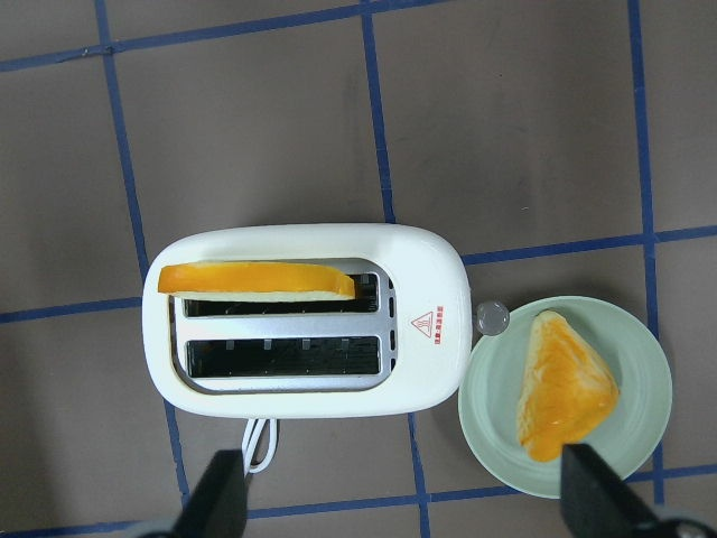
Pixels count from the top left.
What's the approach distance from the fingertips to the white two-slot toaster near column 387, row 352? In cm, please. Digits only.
18.6
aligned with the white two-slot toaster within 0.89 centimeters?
no
